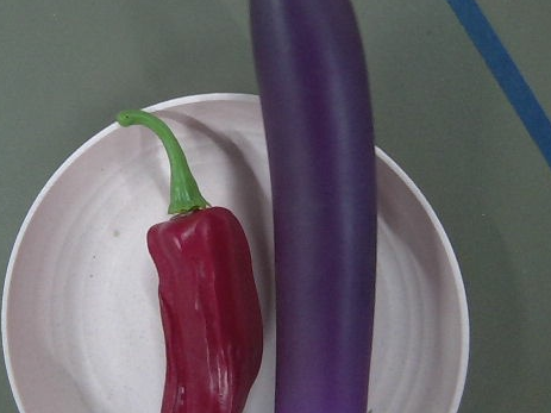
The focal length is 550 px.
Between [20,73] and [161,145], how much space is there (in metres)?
0.09

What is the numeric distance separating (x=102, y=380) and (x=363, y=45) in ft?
0.65

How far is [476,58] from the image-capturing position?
253 millimetres

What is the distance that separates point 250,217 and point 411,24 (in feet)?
0.38

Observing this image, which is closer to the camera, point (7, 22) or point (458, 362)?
point (458, 362)

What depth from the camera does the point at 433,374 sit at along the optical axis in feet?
0.79

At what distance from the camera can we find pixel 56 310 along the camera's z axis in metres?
0.26

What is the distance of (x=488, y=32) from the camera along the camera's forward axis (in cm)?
25.2

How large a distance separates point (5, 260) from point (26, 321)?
0.04 meters

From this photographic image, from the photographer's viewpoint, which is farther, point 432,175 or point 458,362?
point 432,175

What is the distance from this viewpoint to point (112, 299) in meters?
0.26

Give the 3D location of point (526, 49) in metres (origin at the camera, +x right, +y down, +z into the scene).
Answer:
(0.111, -0.070, 0.251)

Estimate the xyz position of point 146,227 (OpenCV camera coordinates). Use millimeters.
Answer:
(-61, 10, 259)

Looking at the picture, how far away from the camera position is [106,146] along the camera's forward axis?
0.24 meters

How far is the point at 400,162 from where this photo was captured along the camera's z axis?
0.26 m

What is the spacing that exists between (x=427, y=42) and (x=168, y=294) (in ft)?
0.53

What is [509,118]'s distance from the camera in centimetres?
25.3

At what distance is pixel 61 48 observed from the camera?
0.860 ft

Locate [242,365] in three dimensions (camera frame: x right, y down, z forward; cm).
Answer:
(-1.4, 6.6, 23.1)

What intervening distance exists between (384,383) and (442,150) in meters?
0.11
